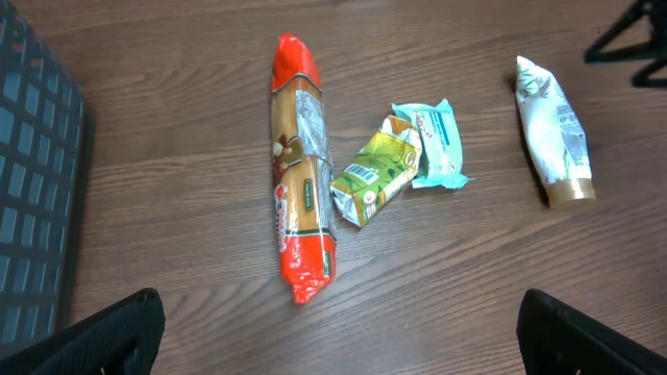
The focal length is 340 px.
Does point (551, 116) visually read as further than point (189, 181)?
Yes

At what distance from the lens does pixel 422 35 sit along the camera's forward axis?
488mm

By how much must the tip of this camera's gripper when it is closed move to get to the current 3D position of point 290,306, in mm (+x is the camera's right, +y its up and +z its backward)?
(-47, -94, -271)

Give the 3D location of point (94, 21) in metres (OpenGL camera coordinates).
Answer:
(-0.321, 0.223, -0.447)

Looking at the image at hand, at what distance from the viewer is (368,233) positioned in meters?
0.397

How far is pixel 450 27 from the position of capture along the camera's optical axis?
0.498 metres

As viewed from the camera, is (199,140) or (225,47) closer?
(199,140)

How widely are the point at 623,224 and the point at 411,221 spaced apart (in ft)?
0.918

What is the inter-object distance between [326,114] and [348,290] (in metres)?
0.219

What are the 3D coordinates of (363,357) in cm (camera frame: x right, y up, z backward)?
(3.0, -18.0, -35.8)

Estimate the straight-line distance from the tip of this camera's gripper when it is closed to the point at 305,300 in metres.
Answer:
0.241

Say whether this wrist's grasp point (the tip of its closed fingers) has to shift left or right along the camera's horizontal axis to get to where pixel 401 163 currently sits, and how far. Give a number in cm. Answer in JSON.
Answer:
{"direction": "right", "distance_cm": 7.6}

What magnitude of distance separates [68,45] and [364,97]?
390 mm

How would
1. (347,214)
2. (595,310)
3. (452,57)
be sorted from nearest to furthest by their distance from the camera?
(347,214), (595,310), (452,57)

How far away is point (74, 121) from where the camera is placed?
1.155ft

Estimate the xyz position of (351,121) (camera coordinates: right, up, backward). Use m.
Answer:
(0.022, 0.086, -0.437)

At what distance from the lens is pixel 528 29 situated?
51.0 centimetres

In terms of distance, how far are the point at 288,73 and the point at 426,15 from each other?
0.841 feet

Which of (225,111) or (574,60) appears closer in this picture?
(225,111)

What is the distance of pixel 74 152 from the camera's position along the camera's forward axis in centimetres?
35.2

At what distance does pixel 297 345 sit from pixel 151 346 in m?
0.298

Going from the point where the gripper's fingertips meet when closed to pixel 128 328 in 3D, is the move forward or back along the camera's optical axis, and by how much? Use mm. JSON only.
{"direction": "back", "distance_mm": 19}

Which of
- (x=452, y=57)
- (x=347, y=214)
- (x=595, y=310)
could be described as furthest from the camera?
(x=452, y=57)

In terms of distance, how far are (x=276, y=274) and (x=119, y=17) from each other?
1.331 feet

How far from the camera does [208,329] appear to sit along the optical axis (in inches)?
13.87

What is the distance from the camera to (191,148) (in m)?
0.408

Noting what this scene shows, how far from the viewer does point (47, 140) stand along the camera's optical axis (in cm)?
30.4
